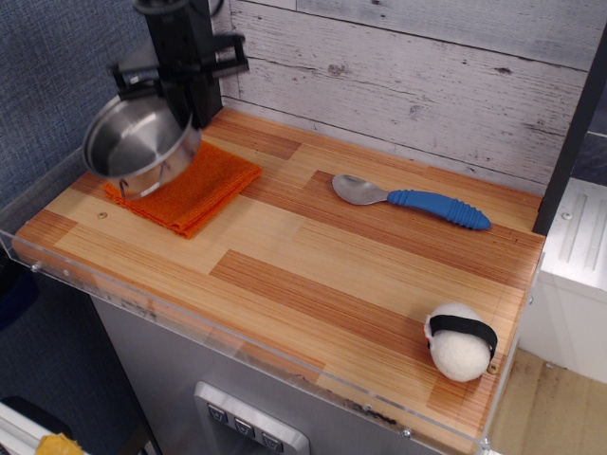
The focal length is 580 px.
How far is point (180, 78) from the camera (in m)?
0.432
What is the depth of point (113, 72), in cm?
41.1
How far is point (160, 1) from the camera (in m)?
0.377
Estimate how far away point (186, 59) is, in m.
0.415
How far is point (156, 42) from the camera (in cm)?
39.8
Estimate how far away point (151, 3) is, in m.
0.379
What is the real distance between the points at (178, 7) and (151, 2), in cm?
1.9
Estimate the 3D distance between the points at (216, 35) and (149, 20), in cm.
6.0
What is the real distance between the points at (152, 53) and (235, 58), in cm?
6.2
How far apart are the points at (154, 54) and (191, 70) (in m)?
0.029
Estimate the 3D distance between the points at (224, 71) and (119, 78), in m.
0.077
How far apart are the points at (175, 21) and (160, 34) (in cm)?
1.4
